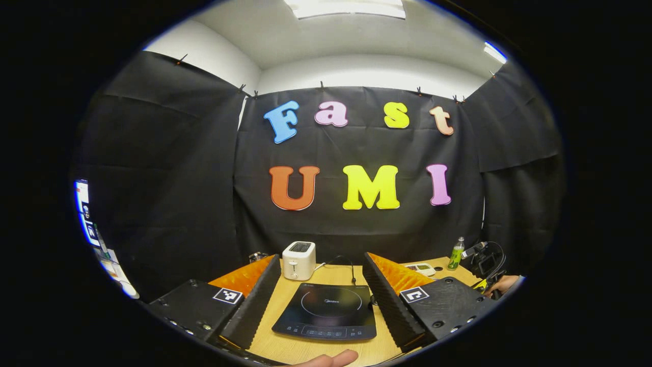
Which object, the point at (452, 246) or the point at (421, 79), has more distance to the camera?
The point at (421, 79)
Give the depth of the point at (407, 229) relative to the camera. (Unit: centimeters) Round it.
90 cm
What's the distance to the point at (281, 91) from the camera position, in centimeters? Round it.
109 cm
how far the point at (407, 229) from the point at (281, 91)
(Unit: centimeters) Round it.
149 cm
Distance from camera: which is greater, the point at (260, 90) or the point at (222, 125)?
The point at (260, 90)
